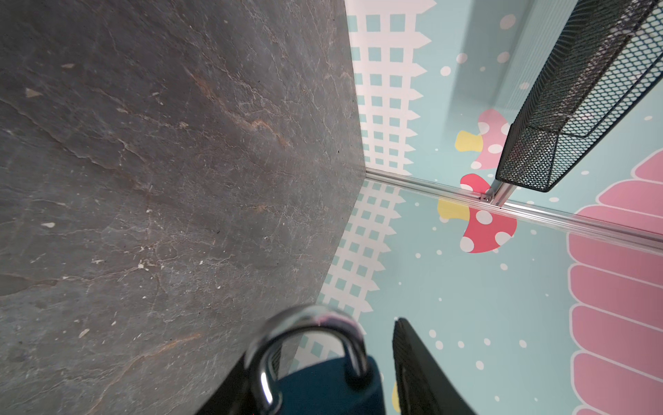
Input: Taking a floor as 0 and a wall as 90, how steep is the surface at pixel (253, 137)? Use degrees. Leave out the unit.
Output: 0
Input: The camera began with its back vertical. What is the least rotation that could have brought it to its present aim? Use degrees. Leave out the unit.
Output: 21
